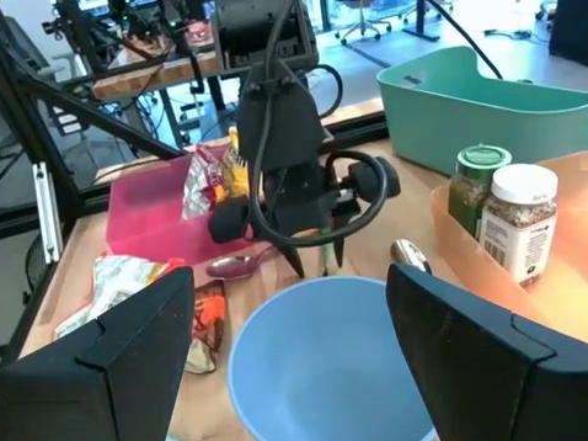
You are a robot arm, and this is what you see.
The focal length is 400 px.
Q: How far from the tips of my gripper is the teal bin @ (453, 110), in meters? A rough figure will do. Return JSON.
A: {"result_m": 0.44}
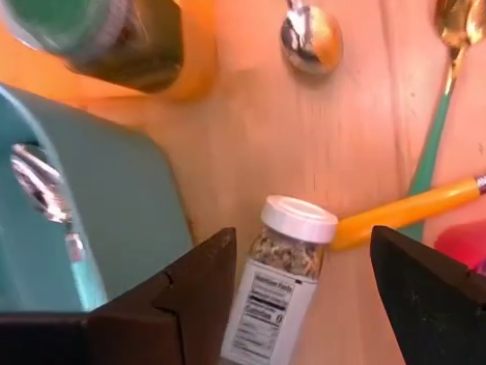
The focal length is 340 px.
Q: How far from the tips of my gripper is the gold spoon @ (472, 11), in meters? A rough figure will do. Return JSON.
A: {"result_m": 0.17}
